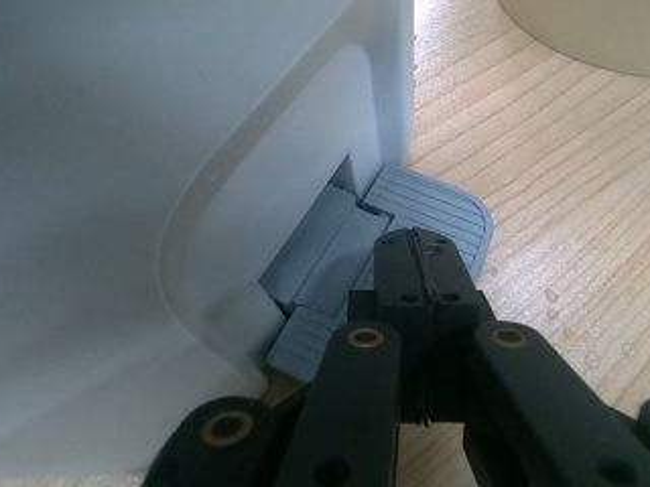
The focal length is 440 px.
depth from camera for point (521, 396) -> 5.5 centimeters
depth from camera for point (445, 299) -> 7.7 centimeters
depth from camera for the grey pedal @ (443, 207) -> 12.2 centimeters
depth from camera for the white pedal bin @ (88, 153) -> 4.6 centimeters
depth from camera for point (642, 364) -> 10.2 centimeters
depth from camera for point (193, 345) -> 7.6 centimeters
